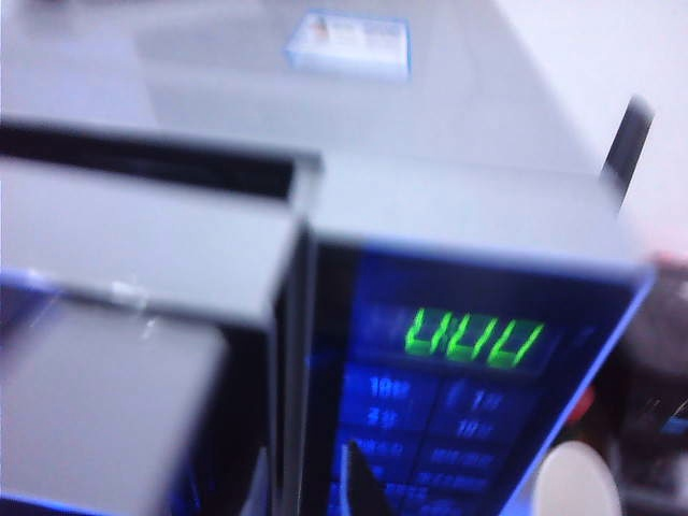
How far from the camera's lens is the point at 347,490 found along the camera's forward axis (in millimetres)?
83

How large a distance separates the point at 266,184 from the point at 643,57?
0.439m

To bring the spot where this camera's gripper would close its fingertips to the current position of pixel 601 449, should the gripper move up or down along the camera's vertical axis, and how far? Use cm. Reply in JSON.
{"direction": "down", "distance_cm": 8.6}

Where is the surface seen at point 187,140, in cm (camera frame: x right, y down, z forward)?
(-4.2, -3.0, 12.8)

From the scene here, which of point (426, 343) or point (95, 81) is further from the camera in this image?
point (95, 81)

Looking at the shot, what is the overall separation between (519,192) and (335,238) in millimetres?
50

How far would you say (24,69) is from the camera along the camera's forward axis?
15.2 centimetres

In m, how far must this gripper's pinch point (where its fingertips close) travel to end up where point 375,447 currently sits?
0.067

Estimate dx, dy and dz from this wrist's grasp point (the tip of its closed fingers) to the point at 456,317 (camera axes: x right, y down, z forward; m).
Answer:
(0.034, -0.023, 0.020)

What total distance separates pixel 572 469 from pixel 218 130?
0.263 metres

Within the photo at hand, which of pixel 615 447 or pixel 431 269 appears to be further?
pixel 615 447

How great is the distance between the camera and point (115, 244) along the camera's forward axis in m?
0.103

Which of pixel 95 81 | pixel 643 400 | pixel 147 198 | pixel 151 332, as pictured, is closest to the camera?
pixel 151 332

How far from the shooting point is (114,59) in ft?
0.536

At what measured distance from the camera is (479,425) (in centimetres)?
14.3

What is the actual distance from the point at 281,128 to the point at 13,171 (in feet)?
0.217

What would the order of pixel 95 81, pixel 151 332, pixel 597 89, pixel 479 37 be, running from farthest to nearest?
pixel 597 89, pixel 479 37, pixel 95 81, pixel 151 332

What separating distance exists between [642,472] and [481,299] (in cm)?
27.5

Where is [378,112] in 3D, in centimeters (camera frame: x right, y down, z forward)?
(0.9, -4.4, 15.0)

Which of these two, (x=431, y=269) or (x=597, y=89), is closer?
(x=431, y=269)

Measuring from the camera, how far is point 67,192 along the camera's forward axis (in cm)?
11.3

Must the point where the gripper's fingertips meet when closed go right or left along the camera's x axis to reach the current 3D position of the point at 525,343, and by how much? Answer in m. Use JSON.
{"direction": "right", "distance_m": 0.051}

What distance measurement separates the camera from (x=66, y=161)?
135 millimetres

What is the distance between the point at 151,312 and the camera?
96mm

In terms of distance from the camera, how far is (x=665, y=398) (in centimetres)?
30.1

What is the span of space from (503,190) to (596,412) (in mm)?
275

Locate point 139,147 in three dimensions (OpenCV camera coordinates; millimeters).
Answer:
(-56, -29, 130)
